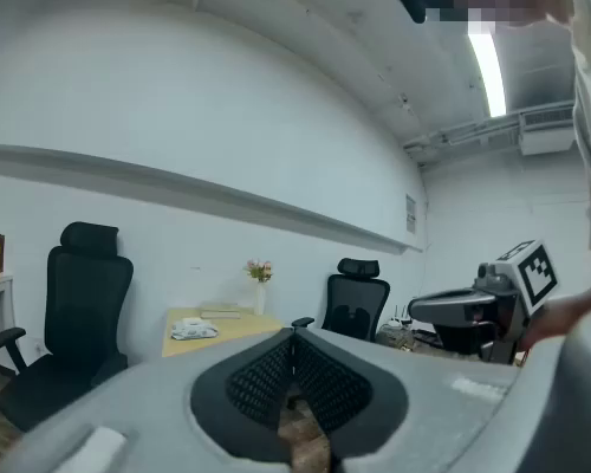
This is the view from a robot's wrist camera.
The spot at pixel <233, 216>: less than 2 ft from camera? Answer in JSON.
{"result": false}
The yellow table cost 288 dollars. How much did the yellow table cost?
288 dollars.
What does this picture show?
It shows a wide-angle view of a white-walled room with black office chairs, a yellow table holding a vase of flowers, a gripper in the foreground and a device with a black-and-white marker on the right.
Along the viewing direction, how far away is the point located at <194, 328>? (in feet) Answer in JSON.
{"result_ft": 2.2}
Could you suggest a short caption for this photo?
A gripper's view of an office with black chairs and a vase of flowers.
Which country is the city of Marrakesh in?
Marrakesh is in Morocco.
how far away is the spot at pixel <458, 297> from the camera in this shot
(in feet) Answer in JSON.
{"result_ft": 0.5}
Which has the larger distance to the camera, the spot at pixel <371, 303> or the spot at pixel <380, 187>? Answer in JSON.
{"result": "spot at pixel <380, 187>"}
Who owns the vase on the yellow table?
I can't tell from the photo who owns the vase.
